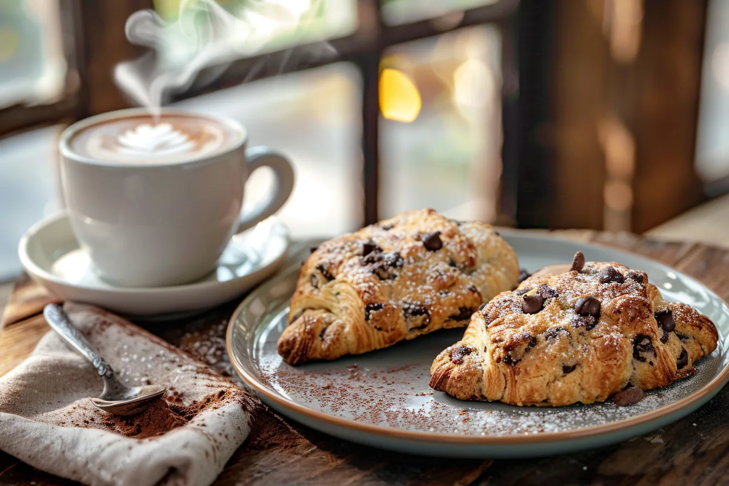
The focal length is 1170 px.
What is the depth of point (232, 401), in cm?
53.6
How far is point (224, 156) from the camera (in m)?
0.643
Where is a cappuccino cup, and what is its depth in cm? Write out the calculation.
Pixel: (162, 191)
Edge pixels: (63, 198), (293, 180)
Span in pixels = sqrt((293 - 63)^2 + (198 - 180)^2) = 231 px
Real span ≈ 12.7 cm
Depth = focal length * real span / span in pixels = 1170 * 12.7 / 231 = 64.3 cm
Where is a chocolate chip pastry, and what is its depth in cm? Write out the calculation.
Pixel: (574, 339)
Edge pixels: (434, 361), (708, 320)
Span in pixels = sqrt((708 - 434)^2 + (361 - 320)^2) = 277 px
Real span ≈ 12.5 cm
Depth = focal length * real span / span in pixels = 1170 * 12.5 / 277 = 52.8 cm
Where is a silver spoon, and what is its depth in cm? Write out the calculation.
Pixel: (112, 385)
Edge pixels: (44, 308), (141, 410)
Span in pixels = sqrt((141 - 44)^2 + (410 - 308)^2) = 141 px
Real span ≈ 6.8 cm
Depth = focal length * real span / span in pixels = 1170 * 6.8 / 141 = 56.4 cm
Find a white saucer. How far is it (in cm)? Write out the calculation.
Pixel: (209, 292)
Edge pixels: (23, 265), (274, 269)
Span in pixels = sqrt((274 - 23)^2 + (269 - 265)^2) = 251 px
Real span ≈ 14.5 cm
Depth = focal length * real span / span in pixels = 1170 * 14.5 / 251 = 67.6 cm
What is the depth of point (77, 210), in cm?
64.5
